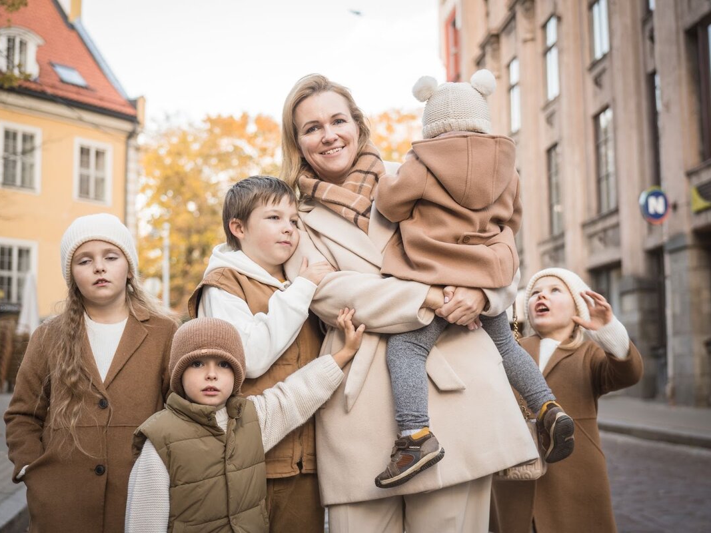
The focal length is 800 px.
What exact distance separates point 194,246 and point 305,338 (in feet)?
117

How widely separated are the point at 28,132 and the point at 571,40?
18476 mm

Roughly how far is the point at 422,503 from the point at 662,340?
16.9 m

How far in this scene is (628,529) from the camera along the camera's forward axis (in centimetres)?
579

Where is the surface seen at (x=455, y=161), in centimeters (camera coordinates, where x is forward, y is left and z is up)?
(272, -34, 36)

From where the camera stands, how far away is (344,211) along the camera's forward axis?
2.98 metres

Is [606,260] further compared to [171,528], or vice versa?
[606,260]

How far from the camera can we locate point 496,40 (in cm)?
2989

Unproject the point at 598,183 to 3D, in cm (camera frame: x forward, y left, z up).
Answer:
(2144, -653, 223)

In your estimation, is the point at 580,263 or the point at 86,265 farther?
the point at 580,263

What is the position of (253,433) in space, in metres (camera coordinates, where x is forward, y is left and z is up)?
(2.79, 0.36, -0.58)

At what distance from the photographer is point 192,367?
2833 millimetres

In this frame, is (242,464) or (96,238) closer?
(242,464)

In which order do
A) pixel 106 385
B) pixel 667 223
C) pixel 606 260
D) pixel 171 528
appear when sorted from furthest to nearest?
pixel 606 260, pixel 667 223, pixel 106 385, pixel 171 528

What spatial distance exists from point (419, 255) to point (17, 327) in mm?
20006

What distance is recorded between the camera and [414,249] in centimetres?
274

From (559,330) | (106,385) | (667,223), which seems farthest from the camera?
(667,223)

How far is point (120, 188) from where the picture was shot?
30263 millimetres

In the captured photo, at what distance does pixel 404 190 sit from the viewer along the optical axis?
2.73 m

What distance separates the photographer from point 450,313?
8.79ft

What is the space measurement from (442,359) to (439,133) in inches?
32.4

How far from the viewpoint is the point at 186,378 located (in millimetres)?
2842

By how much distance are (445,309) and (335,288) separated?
40 cm
